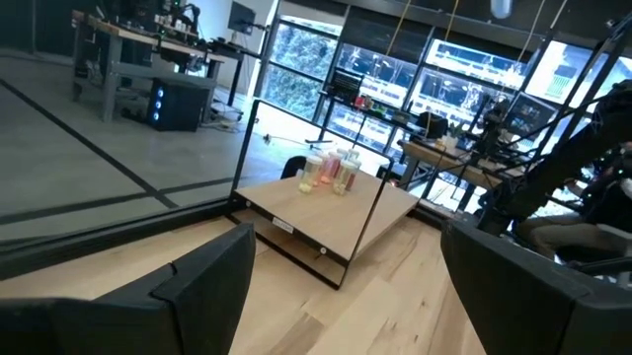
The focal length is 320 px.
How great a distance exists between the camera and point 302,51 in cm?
422.2

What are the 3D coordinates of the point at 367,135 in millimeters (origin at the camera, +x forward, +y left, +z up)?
(3904, -595, 544)

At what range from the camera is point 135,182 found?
1953 mm

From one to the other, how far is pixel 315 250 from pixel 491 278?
403 millimetres

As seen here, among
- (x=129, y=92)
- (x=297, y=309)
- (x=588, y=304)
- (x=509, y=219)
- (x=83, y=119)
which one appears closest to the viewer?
(x=588, y=304)

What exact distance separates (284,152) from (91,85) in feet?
6.789

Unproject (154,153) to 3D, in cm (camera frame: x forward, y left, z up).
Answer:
(243.1, 125.7, 20.5)

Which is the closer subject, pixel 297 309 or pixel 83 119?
pixel 297 309

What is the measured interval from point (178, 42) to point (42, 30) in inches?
66.13

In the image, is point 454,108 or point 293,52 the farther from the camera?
point 293,52

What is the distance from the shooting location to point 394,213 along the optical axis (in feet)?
1.967

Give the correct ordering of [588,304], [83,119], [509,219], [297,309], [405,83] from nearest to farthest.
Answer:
[588,304] → [297,309] → [509,219] → [83,119] → [405,83]

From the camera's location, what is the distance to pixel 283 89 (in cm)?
443.4

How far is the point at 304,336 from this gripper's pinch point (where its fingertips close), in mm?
257

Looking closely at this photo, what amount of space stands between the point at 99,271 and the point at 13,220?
1.503 m

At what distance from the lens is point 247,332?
305 millimetres

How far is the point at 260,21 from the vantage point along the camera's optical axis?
4.236 metres

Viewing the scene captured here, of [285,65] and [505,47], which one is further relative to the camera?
[285,65]

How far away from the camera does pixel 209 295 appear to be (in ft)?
0.242

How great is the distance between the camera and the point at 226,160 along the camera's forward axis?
282.3 centimetres

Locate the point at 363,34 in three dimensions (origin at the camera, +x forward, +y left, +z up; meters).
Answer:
(3.915, -0.551, 1.799)

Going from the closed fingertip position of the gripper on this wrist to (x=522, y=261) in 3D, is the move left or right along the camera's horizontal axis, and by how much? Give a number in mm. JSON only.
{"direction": "right", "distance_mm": 36}

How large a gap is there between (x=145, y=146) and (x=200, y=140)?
0.589 meters

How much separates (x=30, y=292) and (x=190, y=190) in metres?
1.929

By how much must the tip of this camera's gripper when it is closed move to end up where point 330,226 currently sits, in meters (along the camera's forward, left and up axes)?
(0.355, -0.006, -0.048)

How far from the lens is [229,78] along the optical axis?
4.257 meters

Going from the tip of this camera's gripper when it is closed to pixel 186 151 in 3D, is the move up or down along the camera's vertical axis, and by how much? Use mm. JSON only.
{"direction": "up", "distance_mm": 261}
